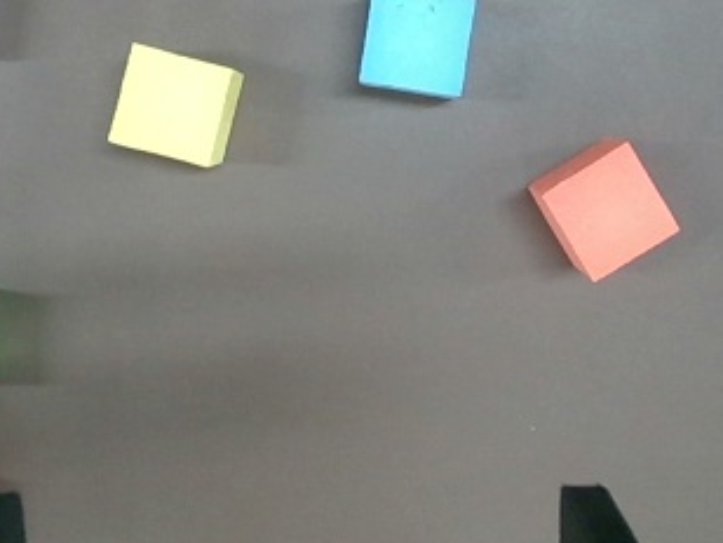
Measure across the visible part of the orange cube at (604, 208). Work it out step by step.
True size ~ 6.6 cm
Endpoints: (554, 238), (651, 180)
Apparent size = sqrt((651 - 554)**2 + (238 - 180)**2) = 113 px
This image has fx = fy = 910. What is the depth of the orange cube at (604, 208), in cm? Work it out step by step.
Distance = focal length * true size / apparent size = 910 * 6.6 / 113 = 53.2 cm
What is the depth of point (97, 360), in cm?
60.7
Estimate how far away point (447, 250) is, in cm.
59.9
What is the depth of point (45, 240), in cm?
60.3
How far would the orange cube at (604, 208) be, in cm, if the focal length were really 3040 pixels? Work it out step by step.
Distance = focal length * true size / apparent size = 3040 * 6.6 / 113 = 177.6 cm
